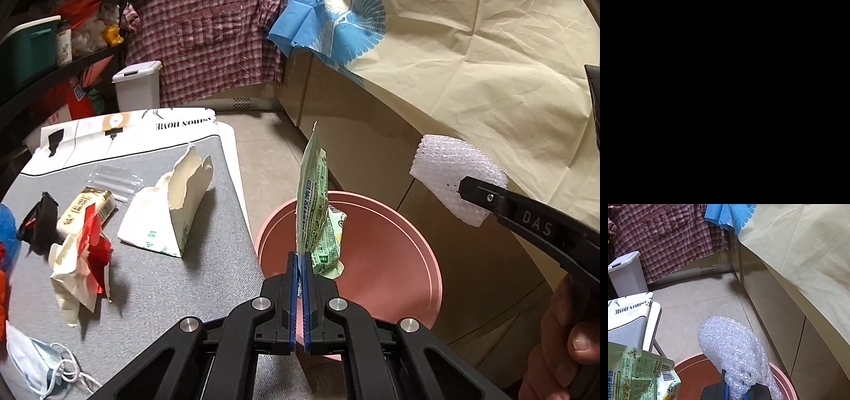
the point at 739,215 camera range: 0.425 m
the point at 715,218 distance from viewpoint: 0.744 m
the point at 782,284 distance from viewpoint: 0.265 m
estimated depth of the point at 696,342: 0.763 m
